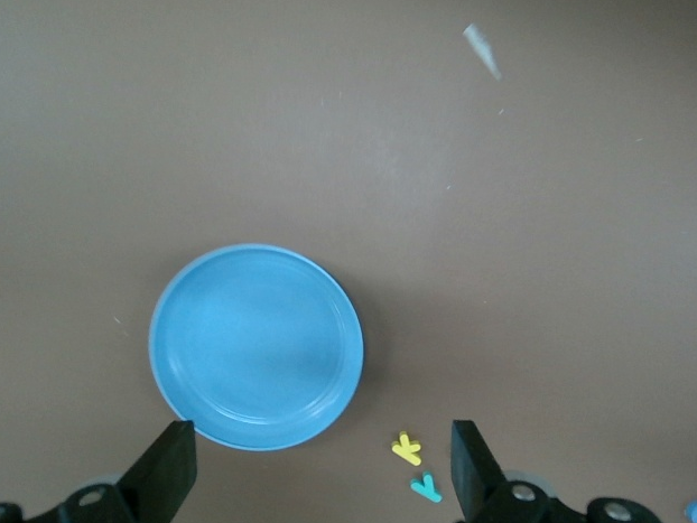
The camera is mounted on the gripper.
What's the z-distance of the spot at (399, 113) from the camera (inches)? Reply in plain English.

Its depth is about 16.0 inches.

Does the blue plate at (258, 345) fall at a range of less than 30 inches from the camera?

Yes

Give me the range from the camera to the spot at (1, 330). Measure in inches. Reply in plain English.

Depth: 16.8 inches.

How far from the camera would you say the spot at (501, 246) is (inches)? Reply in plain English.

16.5 inches or so.

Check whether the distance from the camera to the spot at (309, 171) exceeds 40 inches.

No

